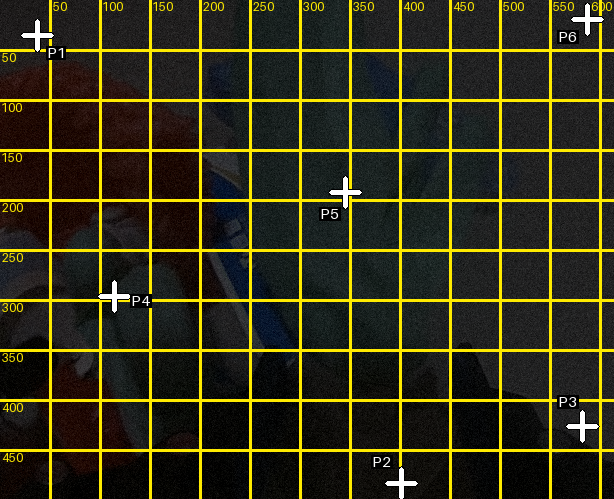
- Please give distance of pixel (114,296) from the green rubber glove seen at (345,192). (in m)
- Estimated: 0.079 m.
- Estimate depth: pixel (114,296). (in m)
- Its depth is about 0.136 m.
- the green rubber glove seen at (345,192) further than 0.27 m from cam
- No
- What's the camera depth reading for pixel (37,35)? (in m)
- Looks like 0.445 m.
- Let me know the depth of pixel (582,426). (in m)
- Pixel (582,426) sits about 0.128 m away.
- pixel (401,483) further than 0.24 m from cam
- No
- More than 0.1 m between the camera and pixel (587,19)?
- Yes
